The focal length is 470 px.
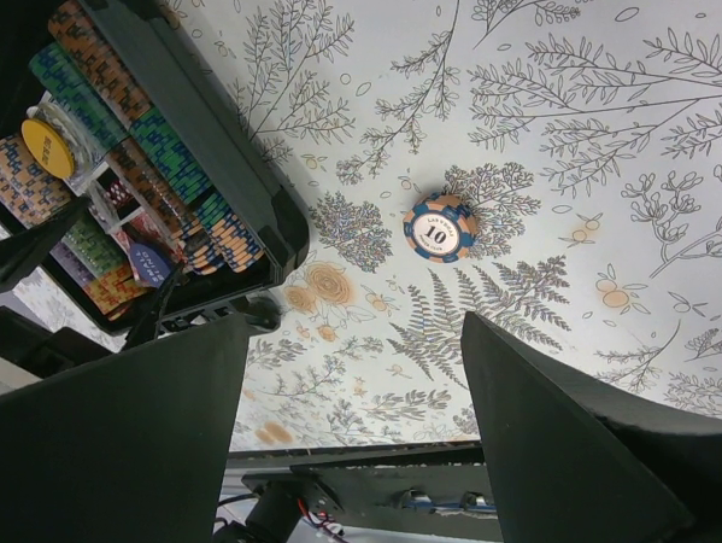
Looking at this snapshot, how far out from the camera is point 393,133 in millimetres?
258

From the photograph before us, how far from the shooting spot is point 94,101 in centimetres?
29.9

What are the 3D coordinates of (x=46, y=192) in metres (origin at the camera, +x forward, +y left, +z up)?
(0.403, 0.272, 0.068)

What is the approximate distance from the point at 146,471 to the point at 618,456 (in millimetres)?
73

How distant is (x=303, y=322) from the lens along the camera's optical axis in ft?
1.336

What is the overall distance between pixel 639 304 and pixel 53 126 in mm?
409

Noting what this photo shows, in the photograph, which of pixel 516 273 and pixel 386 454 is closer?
pixel 516 273

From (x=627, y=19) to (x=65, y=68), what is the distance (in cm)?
31.0

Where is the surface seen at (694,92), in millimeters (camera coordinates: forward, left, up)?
(185, -132, 71)

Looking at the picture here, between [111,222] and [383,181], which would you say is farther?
[111,222]

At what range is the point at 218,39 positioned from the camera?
27.4cm

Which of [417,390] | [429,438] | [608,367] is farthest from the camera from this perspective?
[429,438]

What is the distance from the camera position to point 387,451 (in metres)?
0.476

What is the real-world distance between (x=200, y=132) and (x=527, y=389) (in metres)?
0.243

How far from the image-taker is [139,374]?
89 millimetres

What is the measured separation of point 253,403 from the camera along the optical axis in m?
0.556

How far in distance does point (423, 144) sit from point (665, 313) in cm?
15.6

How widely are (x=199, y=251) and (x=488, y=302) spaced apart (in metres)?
0.204

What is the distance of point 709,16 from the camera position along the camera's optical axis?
170mm

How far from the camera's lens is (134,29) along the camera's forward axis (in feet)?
0.837

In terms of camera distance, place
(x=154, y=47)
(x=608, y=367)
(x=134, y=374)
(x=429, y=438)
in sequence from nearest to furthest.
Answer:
(x=134, y=374) → (x=154, y=47) → (x=608, y=367) → (x=429, y=438)

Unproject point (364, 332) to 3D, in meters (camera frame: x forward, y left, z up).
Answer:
(0.376, -0.003, -0.048)

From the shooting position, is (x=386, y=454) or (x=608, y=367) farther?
(x=386, y=454)
